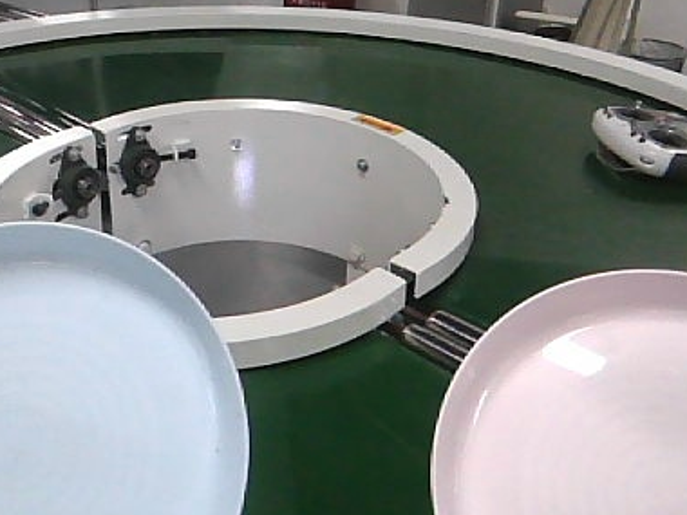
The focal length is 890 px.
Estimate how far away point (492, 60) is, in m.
1.669
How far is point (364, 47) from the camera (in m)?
1.795
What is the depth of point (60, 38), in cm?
174.1
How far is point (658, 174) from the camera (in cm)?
118.3
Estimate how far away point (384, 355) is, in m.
0.856
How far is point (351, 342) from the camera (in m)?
0.859
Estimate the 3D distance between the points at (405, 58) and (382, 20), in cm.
9.3
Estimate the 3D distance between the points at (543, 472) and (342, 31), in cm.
148.7
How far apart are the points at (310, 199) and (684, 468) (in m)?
1.014
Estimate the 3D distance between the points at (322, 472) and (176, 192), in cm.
70.6
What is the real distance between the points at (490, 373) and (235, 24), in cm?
150.0
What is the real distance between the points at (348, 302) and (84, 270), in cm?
50.7
